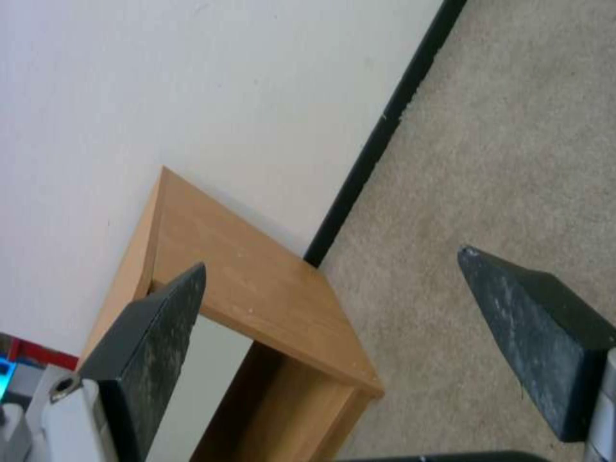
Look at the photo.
**Figure out the depth difference between the spot at pixel x=305, y=338 and the closer spot at pixel x=517, y=307**
42.9 centimetres

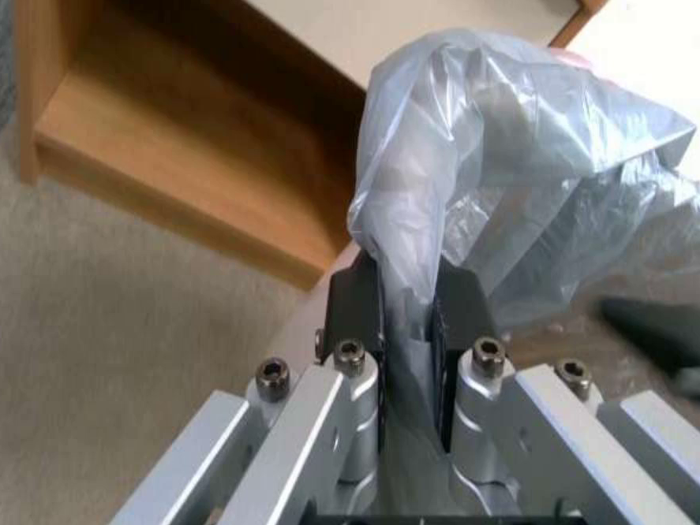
**Figure out the depth difference between the spot at pixel x=377, y=5 and the closer spot at pixel x=370, y=203**
18.4 centimetres

